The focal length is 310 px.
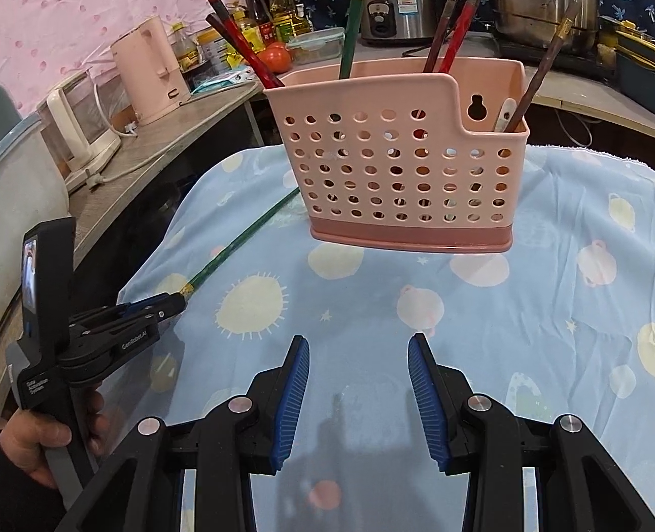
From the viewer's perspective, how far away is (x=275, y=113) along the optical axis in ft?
0.70

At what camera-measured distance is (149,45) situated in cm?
47.8

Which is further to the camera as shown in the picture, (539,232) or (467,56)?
(467,56)

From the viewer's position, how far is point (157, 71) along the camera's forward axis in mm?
529

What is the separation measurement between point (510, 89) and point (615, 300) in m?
0.18

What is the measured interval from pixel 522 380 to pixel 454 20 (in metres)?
1.08

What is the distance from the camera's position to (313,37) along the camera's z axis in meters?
0.65

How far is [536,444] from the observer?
0.06 meters

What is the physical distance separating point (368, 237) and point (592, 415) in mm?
225

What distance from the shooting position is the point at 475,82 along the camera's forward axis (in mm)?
188

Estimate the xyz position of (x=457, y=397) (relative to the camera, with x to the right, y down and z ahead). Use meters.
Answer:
(0.036, 0.037, 0.078)

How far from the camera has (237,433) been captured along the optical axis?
6.8cm

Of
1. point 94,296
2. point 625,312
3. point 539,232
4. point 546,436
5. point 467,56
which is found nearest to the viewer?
point 546,436

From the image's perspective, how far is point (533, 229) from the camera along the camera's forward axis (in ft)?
0.77

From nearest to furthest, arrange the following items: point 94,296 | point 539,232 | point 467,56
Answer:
point 539,232 → point 467,56 → point 94,296

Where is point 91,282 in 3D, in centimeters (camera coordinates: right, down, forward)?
(-56.1, 3.8, 58.9)

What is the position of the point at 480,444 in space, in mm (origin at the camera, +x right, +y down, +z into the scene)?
(36, 43, 60)

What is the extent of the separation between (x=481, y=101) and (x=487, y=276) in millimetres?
138

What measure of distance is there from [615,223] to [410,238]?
0.20 metres

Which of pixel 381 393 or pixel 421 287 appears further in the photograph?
pixel 421 287

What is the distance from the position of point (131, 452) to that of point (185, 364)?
0.639ft

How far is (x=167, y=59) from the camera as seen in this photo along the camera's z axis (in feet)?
1.64
